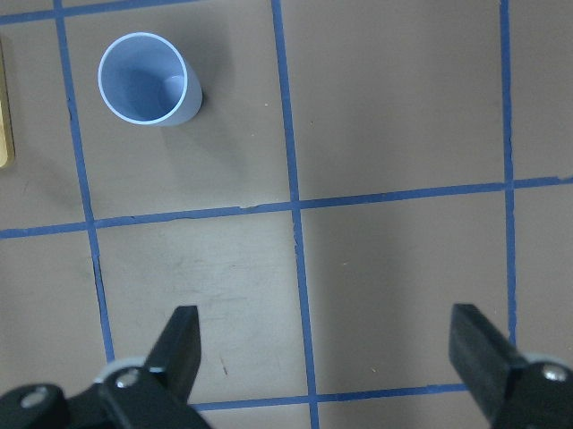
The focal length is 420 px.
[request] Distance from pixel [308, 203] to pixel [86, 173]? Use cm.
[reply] 26 centimetres
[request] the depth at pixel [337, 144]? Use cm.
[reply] 46 centimetres
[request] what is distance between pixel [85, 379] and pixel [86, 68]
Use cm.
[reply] 37 centimetres
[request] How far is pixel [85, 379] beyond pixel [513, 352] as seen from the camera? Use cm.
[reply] 40 centimetres
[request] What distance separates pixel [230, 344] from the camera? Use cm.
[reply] 50 centimetres
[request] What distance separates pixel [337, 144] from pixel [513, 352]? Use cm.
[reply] 37 centimetres
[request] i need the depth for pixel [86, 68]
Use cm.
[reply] 46 centimetres
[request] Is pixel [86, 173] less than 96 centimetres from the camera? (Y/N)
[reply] Y
